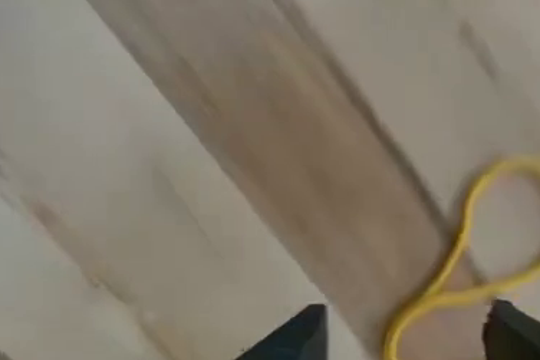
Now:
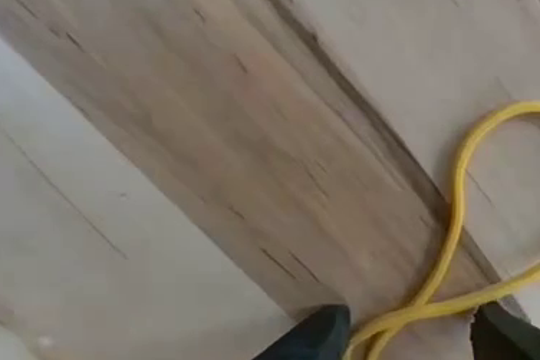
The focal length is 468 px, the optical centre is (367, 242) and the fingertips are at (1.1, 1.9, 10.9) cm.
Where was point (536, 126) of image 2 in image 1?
[525, 179]
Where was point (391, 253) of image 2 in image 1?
[410, 259]
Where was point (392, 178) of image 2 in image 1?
[414, 207]
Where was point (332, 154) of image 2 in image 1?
[374, 187]
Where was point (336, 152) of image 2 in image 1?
[377, 187]
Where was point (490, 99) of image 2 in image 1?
[493, 156]
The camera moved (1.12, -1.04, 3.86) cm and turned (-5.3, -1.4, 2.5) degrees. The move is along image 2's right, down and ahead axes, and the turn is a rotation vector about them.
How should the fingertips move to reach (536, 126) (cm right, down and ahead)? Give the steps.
In image 1: (525, 179)
Lens distortion: small
Without the rotation = (525, 179) rotated by (5.3, 1.4, -2.5) degrees = (537, 126)
Parallax in x = 537 - 536 = 1 px, too small to triangulate
Depth ~ 9.4 cm
Right of the camera = (x - centre x) * depth / focal length = (536 - 367) * 9.4 / 468 = 3.4 cm
Down from the camera = (y - centre y) * depth / focal length = (126 - 242) * 9.4 / 468 = -2.3 cm
From the fingertips = (right, down, depth) - fingertips = (3.4, -2.3, 9.4) - (1.1, 1.9, 10.9) = (2.3, -4.2, -1.5) cm
Is that point where the fingertips would close? no
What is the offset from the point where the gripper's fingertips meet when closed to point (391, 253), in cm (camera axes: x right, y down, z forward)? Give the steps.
In image 1: (410, 259)
Lens distortion: small
Without the rotation = (410, 259) rotated by (5.3, 1.4, -2.5) degrees = (421, 214)
Parallax in y = 214 - 253 = -39 px
Pixels from centre = 214 - 242 = -28 px
Depth = (focal length * move down - pixels from centre * move ahead) / parallax = (468 * (-1.04) - (-28) * 3.86) / (-39) = (-486.72 - (-108.08)) / (-39) = -378.64 / (-39) = 9.7 cm
Right of the camera = (x - centre x) * depth / focal length = (391 - 367) * 9.7 / 468 = 0.5 cm
Down from the camera = (y - centre y) * depth / focal length = (253 - 242) * 9.7 / 468 = 0.2 cm
From the fingertips = (right, down, depth) - fingertips = (0.5, 0.2, 9.7) - (1.1, 1.9, 10.9) = (-0.6, -1.7, -1.2) cm
Is that point where the fingertips would close? no
